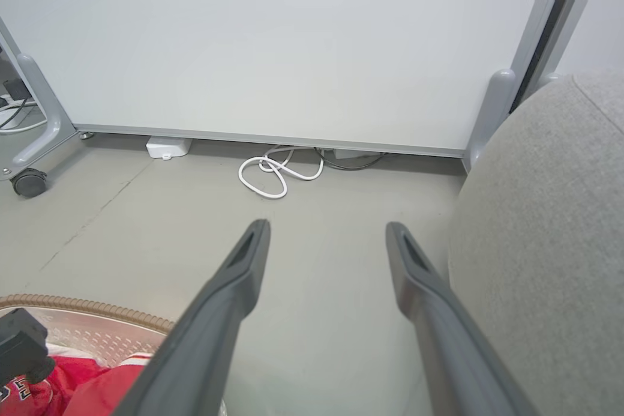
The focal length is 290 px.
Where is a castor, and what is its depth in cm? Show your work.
Location: (27, 182)
Opposite edges: (23, 169), (36, 196)
Size in the image = √((36 - 23)² + (196 - 169)²) = 30 px
True size ≈ 6.1 cm
Depth = focal length · true size / size in the image = 290 · 6.1 / 30 = 59.0 cm
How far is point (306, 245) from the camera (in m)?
0.533
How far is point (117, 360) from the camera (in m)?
0.340
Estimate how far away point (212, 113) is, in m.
0.630
